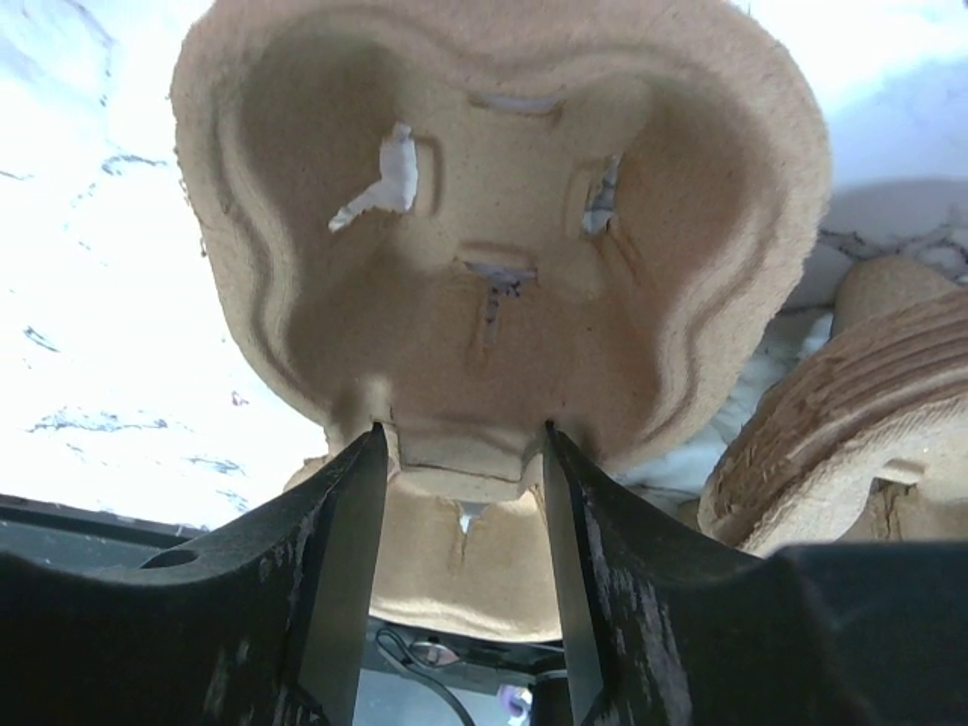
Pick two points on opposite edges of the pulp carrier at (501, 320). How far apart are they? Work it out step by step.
Physical size ≈ 10.0 cm
Edge pixels: (226, 320), (769, 320)
Apparent size = 769 - 226 = 543 px
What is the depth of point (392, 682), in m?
0.409
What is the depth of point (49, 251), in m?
0.174
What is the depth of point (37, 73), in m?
0.135
